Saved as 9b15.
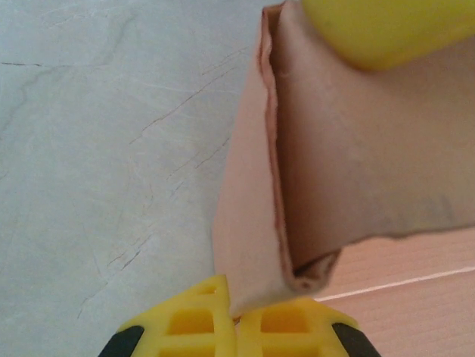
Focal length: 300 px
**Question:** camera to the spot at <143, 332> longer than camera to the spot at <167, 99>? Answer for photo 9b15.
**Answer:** No.

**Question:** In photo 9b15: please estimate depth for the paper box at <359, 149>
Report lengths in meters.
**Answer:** It's about 0.053 metres away.

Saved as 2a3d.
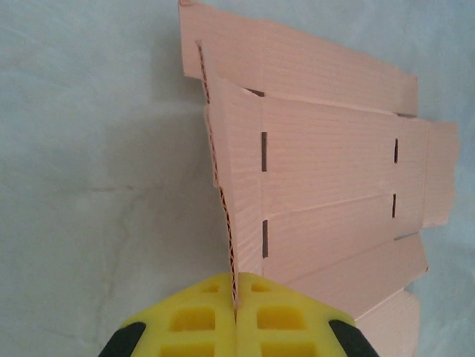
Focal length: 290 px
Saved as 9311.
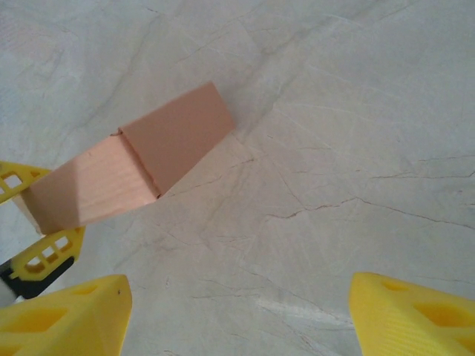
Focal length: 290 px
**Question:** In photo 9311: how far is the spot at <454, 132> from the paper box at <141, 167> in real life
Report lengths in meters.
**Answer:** ~0.169 metres

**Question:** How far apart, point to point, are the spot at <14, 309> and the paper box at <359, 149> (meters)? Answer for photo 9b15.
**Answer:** Just about 0.129 metres.

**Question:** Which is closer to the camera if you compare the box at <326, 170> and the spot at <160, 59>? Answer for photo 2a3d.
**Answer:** The spot at <160, 59>, I think.

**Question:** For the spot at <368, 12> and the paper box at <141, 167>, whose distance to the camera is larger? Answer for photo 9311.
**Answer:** The spot at <368, 12> is further away.

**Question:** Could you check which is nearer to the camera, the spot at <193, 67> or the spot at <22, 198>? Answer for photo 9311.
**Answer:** The spot at <22, 198> is nearer the lens.

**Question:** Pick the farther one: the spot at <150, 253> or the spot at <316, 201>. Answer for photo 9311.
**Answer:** The more distant is the spot at <150, 253>.

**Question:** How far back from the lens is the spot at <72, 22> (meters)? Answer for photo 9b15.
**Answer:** The camera is 0.161 metres from the spot at <72, 22>.

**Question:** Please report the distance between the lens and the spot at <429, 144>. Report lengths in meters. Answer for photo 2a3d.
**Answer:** It's about 0.258 metres away.

